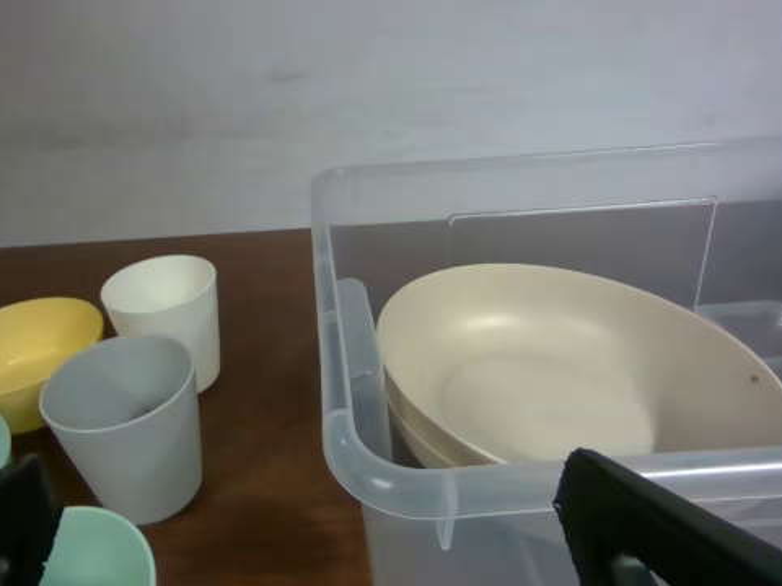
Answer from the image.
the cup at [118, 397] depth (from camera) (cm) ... 29.9
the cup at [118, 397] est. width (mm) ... 68
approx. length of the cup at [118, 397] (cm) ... 10.0
